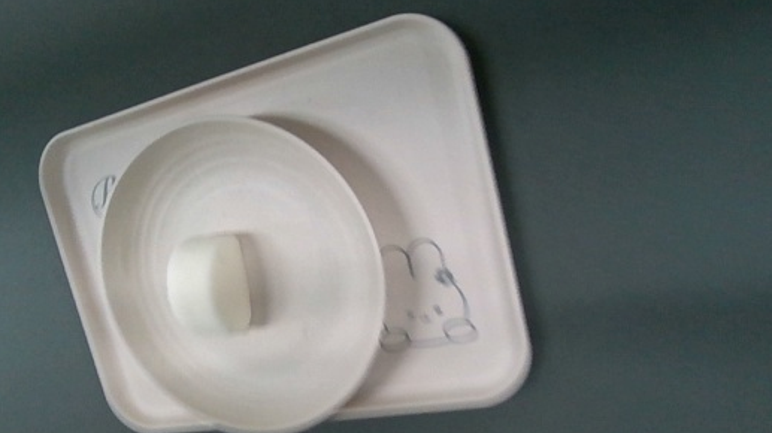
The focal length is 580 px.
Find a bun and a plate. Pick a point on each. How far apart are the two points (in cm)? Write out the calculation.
Bun: pixel (214, 282), depth: about 36.7 cm
Plate: pixel (302, 199), depth: about 34.3 cm
Gap across the image: about 7.7 cm
Depth gap = 36.7 - 34.3 = 2.4 cm
Total distance = sqrt(gap across the image^2 + depth gap^2) = sqrt(7.7^2 + 2.4^2) = 8.1 cm
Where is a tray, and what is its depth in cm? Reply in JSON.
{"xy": [442, 94], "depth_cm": 30.5}
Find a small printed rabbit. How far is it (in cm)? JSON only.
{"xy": [427, 300], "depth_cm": 33.2}
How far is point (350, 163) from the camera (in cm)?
33.2
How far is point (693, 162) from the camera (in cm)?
28.1
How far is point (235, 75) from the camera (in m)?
0.341
